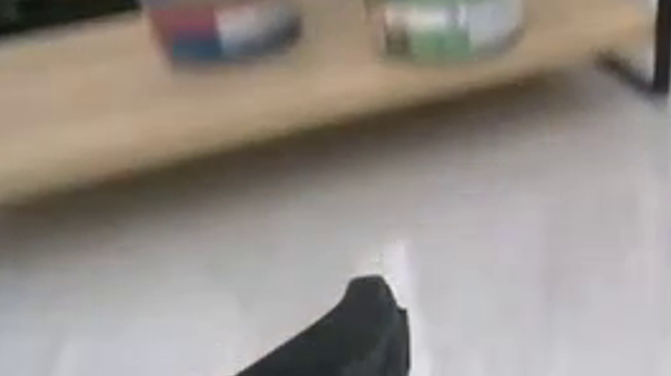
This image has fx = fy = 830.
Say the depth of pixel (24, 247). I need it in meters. 0.433 meters
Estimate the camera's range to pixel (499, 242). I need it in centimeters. 35.8 centimeters
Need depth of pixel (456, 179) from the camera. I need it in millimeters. 409 millimeters
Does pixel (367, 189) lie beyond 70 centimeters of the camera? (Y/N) N
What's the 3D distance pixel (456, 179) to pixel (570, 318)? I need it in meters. 0.121 meters
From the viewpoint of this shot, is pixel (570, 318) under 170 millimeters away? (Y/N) N
